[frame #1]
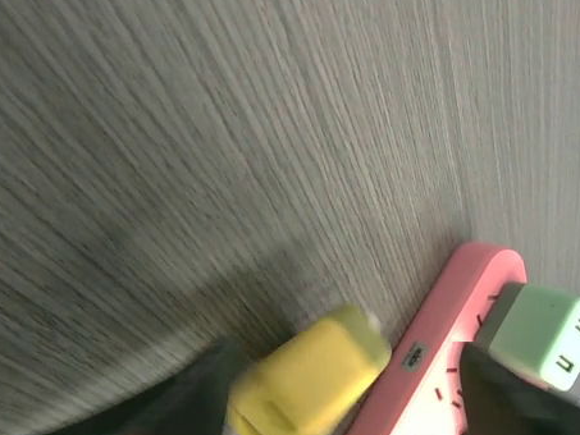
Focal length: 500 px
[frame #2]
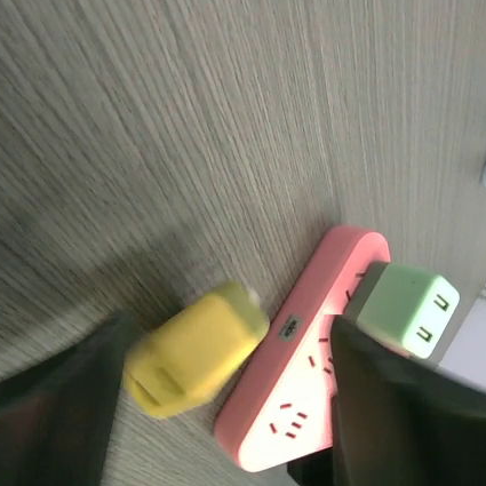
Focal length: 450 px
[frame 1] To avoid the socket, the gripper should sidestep left.
